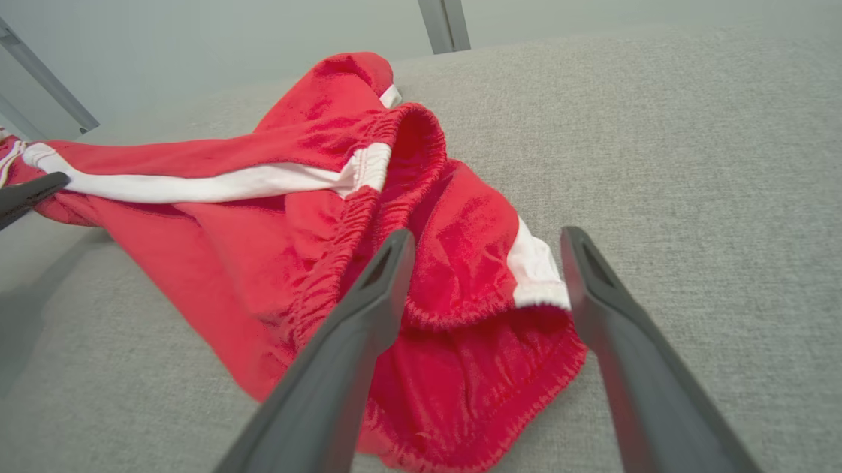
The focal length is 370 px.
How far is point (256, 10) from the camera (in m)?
0.688
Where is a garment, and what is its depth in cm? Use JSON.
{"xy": [251, 217], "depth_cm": 19.4}
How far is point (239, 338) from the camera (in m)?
0.167
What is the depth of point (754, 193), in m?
0.172
